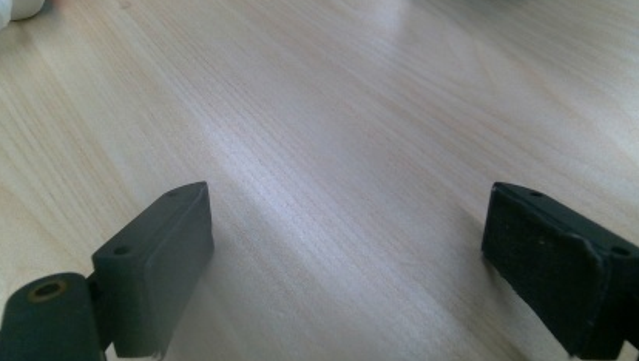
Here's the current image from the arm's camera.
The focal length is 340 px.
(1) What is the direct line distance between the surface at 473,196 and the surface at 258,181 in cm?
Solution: 7.2 cm.
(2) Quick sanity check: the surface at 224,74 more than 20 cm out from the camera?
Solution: No.
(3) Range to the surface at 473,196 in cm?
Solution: 11.1 cm.
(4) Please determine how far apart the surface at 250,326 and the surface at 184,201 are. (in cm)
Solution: 4.0 cm.
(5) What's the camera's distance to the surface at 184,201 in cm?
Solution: 7.9 cm.
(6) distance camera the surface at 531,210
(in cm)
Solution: 7.3 cm.
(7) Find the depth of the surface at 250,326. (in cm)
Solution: 9.2 cm.
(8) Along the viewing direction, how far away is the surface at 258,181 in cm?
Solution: 11.4 cm.
